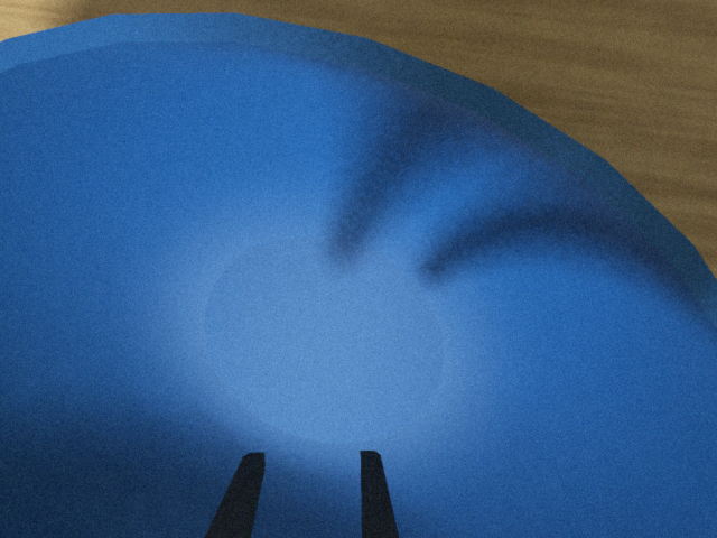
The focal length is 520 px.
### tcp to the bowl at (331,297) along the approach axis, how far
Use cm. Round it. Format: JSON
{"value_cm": 4}

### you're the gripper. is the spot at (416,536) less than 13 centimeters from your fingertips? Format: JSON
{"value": true}

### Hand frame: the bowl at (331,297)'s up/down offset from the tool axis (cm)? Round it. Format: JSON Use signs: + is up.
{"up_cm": 2}

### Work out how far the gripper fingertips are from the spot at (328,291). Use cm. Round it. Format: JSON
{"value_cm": 4}

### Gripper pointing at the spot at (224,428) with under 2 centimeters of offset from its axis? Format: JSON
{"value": false}

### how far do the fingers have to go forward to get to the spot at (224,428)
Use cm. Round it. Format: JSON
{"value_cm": 5}

